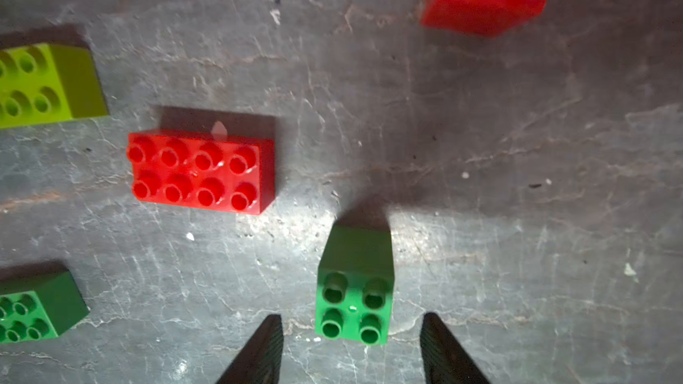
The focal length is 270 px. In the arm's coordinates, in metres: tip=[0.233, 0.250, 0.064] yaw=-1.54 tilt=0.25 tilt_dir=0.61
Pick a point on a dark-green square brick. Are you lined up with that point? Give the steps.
Dark-green square brick: at (353, 306)
Going straight down, the gripper lands at: (356, 296)
Offset right in the picture ≈ -0.002 m
Offset up in the picture ≈ -0.005 m
Picture right, in the arm's axes = (cos(yaw), sin(yaw)) = (cos(-1.54), sin(-1.54)) = (0.031, -1.000)
Picture up, in the arm's axes = (-sin(yaw), cos(yaw)) = (1.000, 0.031)
Move = offset right × picture right + offset up × picture up = -0.002 × (0.031, -1.000) + (-0.005) × (1.000, 0.031) = (-0.005, 0.002) m
Target = tip + move = (0.233, 0.250) + (-0.005, 0.002) = (0.228, 0.252) m
Length of the move = √((-0.005)² + 0.002²) = 0.005 m
Lined up (within 0.02 m)? 0.005 < 0.02, so yes
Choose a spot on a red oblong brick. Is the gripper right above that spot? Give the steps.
Red oblong brick: at (201, 171)
Going straight down, the gripper lands at: (356, 296)
Offset right in the picture ≈ -0.073 m
Offset up in the picture ≈ 0.043 m
Picture right, in the arm's axes = (cos(yaw), sin(yaw)) = (cos(-1.54), sin(-1.54)) = (0.031, -1.000)
Picture up, in the arm's axes = (-sin(yaw), cos(yaw)) = (1.000, 0.031)
Move = offset right × picture right + offset up × picture up = -0.073 × (0.031, -1.000) + 0.043 × (1.000, 0.031) = (0.041, 0.074) m
Target = tip + move = (0.233, 0.250) + (0.041, 0.074) = (0.274, 0.324) m
Length of the move = √(0.041² + 0.074²) = 0.085 m
Lined up (within 0.02 m)? 0.085 ≥ 0.02, so no
